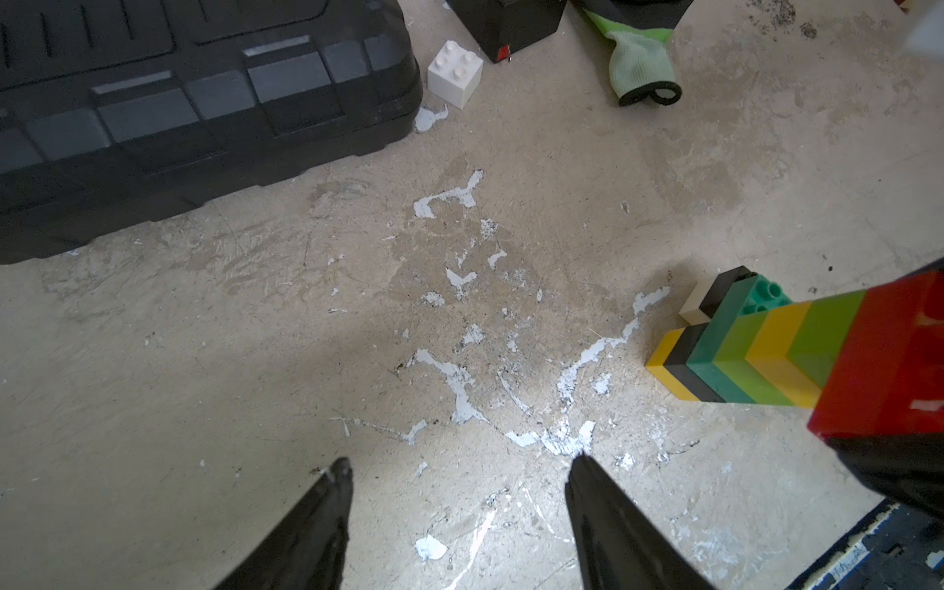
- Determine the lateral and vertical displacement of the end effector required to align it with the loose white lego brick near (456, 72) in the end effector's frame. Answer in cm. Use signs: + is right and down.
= (-0.9, -11.2)
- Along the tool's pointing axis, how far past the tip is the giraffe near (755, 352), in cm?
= 6.4
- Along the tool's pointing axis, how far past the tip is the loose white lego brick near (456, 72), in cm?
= 22.4
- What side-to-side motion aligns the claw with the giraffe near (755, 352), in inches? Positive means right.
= 5.3
